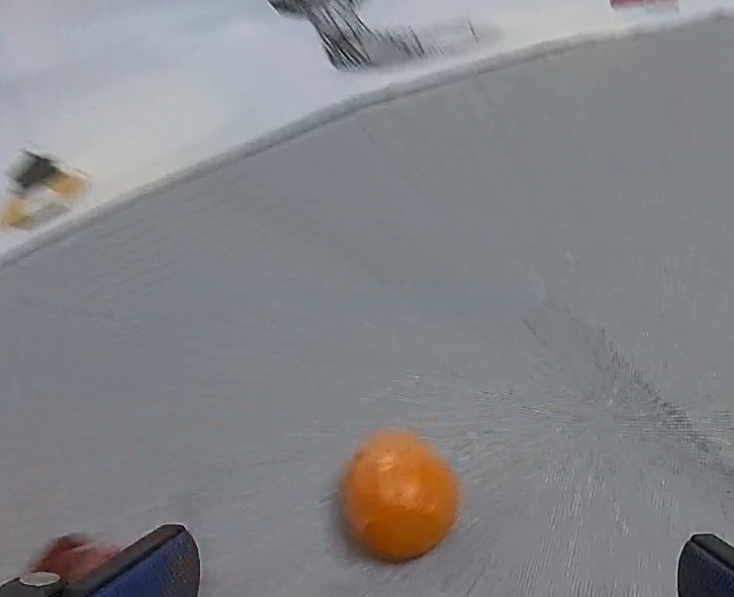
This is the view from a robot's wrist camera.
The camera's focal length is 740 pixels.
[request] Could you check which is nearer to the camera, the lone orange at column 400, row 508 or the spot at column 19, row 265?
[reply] the lone orange at column 400, row 508
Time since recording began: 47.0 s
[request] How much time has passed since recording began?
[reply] 47.0 seconds have passed since recording began.
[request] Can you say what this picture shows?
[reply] A round orange object sits on a grey surface between two gripper fingertips, with a reddish object at the lower left and blurry items on a pale area beyond.
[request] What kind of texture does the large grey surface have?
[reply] Fine, thin lines, partly blurred
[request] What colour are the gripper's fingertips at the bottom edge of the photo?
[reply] The gripper's fingertips are dark blue and black.
